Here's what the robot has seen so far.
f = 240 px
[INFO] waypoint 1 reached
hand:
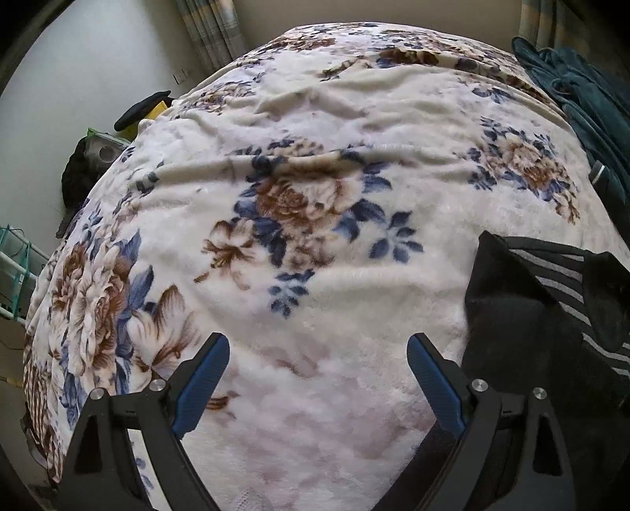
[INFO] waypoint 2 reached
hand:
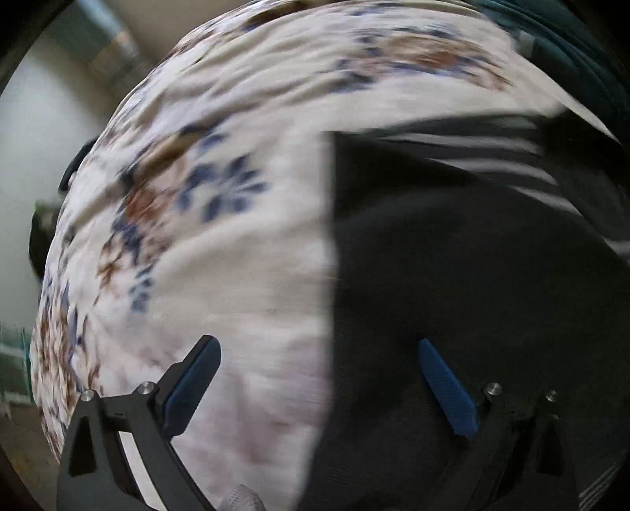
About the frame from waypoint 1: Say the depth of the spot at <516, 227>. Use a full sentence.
The distance between the lens and the spot at <516, 227> is 17.3 centimeters.
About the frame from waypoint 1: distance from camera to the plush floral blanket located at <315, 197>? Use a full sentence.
The distance from the camera to the plush floral blanket located at <315, 197> comes out to 20.5 centimeters.
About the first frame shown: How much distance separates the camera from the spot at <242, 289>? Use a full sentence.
The camera is separated from the spot at <242, 289> by 17.5 centimeters.
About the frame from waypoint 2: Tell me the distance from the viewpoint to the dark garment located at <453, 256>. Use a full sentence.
Along the camera's viewing axis, the dark garment located at <453, 256> is 10.1 centimeters out.
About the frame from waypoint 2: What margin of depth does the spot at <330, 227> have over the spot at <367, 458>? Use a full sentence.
The depth of the spot at <330, 227> exceeds that of the spot at <367, 458> by 3.9 centimeters.
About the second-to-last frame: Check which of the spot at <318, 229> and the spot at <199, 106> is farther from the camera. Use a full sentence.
Between the spot at <318, 229> and the spot at <199, 106>, the one lying at greater depth is the spot at <199, 106>.
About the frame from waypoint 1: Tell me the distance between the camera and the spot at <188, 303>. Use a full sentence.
The camera depth at the spot at <188, 303> is 17.5 centimeters.
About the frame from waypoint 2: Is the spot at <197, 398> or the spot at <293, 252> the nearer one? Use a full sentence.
Between the spot at <197, 398> and the spot at <293, 252>, the one closer to the camera is the spot at <197, 398>.
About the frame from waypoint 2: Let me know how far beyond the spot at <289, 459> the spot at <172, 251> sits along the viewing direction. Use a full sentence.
Depth-wise, the spot at <172, 251> exceeds the spot at <289, 459> by 4.5 centimeters.
